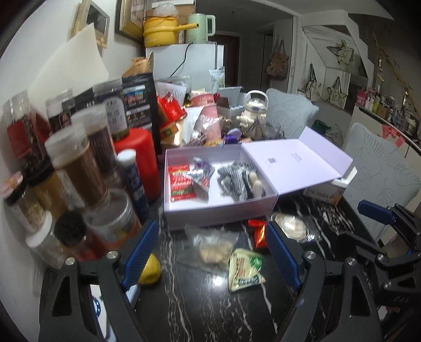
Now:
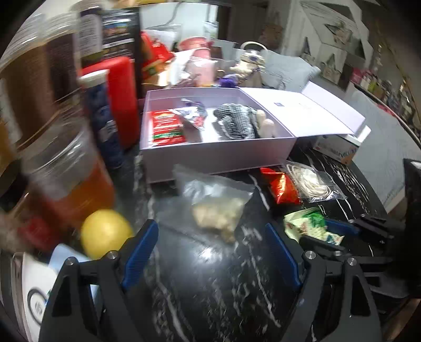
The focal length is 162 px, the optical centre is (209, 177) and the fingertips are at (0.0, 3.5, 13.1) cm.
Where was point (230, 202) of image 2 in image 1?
[224, 245]
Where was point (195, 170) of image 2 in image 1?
[199, 227]
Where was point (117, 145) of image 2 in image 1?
[145, 201]
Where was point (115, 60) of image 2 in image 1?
[139, 136]
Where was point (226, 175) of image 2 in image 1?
[223, 225]
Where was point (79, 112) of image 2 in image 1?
[118, 182]
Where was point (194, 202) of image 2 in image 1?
[200, 247]
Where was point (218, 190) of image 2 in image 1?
[215, 240]
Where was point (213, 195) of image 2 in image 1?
[212, 242]
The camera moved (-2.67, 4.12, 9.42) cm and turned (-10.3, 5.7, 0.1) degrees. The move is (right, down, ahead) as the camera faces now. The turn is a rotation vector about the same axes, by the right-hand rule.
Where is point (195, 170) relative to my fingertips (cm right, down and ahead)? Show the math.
Match in image 1: (199, 227)
Lens distortion: too large to triangulate
Estimated depth ≈ 21.5 cm
Right of the camera = (x - centre x) * depth / focal length = (195 - 209) * 21.5 / 162 = -1.9 cm
Down from the camera = (y - centre y) * depth / focal length = (170 - 177) * 21.5 / 162 = -0.9 cm
Offset = (right, down, depth) - fingertips = (-1.9, -0.9, 21.5) - (0.0, 3.5, 13.1) = (-1.9, -4.4, 8.4) cm
Between the fingers? no
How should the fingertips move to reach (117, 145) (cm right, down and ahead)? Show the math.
Match in image 1: (145, 201)
Lens distortion: too large to triangulate
Estimated depth ≈ 20.1 cm
Right of the camera ≈ -13.2 cm
Down from the camera ≈ -4.6 cm
Offset = (right, down, depth) - fingertips = (-13.2, -4.6, 20.1) - (0.0, 3.5, 13.1) = (-13.2, -8.1, 7.0) cm
Between the fingers? no
